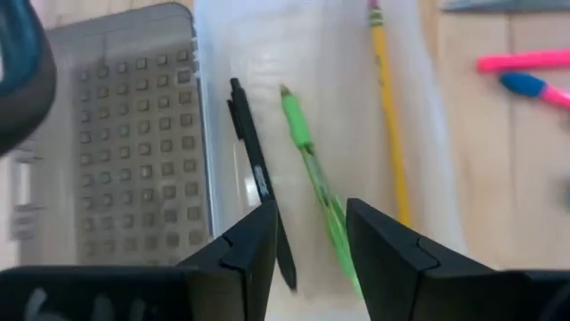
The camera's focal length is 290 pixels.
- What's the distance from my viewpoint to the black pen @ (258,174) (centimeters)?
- 18.6 centimeters
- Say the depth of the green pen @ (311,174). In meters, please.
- 0.184 meters
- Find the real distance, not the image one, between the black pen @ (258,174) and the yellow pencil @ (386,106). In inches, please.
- 3.7 inches
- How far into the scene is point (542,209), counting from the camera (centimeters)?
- 17.3 centimeters
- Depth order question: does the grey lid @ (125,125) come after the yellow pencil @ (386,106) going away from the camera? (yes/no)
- yes
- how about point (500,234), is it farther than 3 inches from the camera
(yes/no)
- yes
